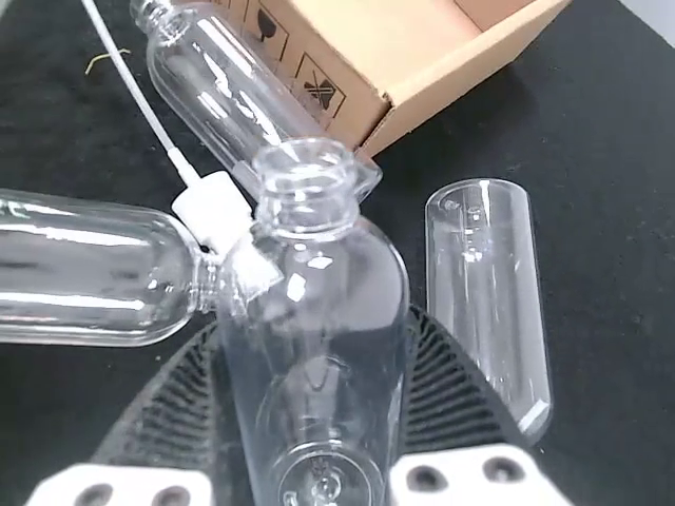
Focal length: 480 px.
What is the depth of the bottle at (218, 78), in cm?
16.2
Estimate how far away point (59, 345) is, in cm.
14.4
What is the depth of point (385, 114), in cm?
16.1
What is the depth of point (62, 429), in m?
0.137
